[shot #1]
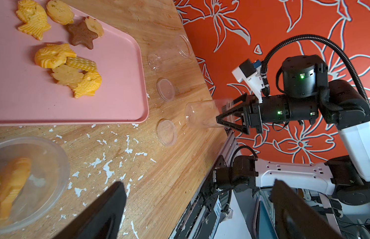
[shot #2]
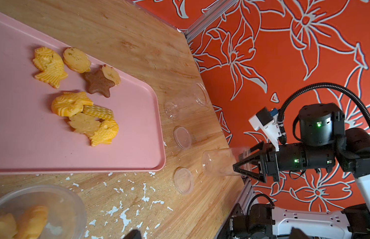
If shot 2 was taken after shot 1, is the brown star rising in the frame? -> No
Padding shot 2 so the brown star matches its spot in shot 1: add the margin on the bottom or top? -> Bottom
